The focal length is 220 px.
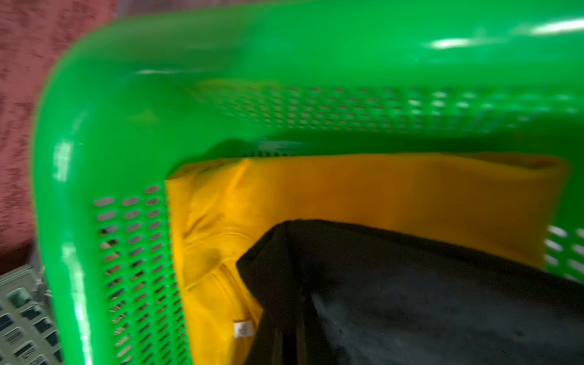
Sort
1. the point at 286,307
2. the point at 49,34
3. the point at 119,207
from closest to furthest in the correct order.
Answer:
the point at 286,307 < the point at 119,207 < the point at 49,34

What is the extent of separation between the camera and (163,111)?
10.3 centimetres

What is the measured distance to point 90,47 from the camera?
7.6cm

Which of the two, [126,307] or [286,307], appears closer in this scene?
[286,307]

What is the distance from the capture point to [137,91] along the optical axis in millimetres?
86

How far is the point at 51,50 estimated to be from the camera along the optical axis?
18.6 centimetres

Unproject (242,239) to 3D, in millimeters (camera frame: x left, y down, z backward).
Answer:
(33, 36, -147)

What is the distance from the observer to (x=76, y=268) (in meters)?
0.10

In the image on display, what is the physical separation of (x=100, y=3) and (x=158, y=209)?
0.20m

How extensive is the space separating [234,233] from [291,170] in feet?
0.18

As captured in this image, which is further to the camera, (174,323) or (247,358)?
(174,323)

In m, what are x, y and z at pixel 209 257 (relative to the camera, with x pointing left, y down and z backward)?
(0.058, 0.048, -0.151)

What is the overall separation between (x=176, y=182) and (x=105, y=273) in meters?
0.06

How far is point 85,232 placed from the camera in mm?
106

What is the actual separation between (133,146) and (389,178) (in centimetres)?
13.8

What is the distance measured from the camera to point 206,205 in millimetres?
143

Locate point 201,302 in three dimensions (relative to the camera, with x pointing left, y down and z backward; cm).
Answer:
(6.4, 7.9, -15.5)

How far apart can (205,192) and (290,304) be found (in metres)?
0.09

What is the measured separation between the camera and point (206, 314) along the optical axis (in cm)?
15.7

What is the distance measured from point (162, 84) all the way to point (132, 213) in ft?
0.26

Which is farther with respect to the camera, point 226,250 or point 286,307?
point 226,250

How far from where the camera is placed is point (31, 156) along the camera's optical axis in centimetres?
9.1

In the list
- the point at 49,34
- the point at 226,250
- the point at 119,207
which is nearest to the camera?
the point at 119,207
